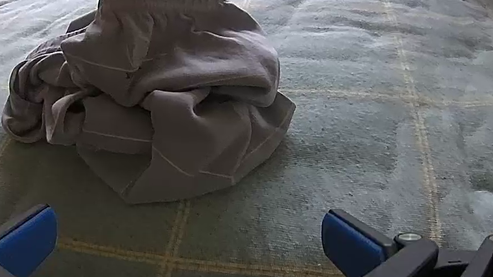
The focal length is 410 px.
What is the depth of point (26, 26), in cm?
49.5
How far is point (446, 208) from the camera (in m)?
0.220
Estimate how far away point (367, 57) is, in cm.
33.7
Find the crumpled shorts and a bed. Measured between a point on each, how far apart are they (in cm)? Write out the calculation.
Crumpled shorts: at (149, 95), depth: about 23.7 cm
Bed: at (426, 78), depth: about 31.1 cm
Offset in the image plane: about 22.6 cm
Depth offset = 31.1 - 23.7 = 7.4 cm
Distance = sqrt(offset in the image plane^2 + depth offset^2) = sqrt(22.6^2 + 7.4^2) = 23.8 cm
